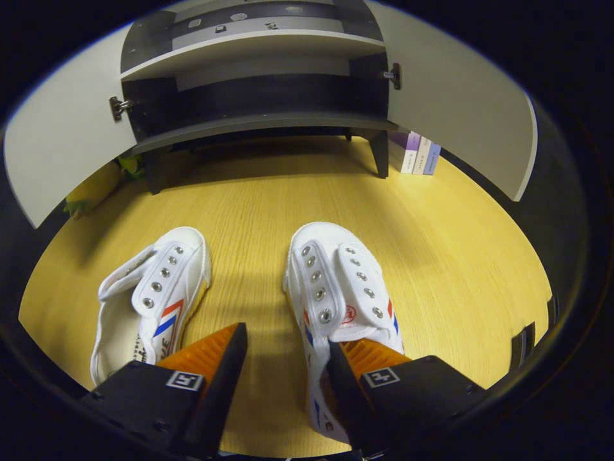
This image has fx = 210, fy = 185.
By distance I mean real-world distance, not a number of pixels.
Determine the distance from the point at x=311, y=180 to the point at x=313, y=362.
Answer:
About 32.4 centimeters
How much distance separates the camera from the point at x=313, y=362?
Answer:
About 10.4 centimeters
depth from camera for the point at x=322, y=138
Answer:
About 55.9 centimeters
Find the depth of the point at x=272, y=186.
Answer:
About 34.5 centimeters
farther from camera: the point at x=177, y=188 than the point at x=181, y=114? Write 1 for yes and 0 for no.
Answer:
0
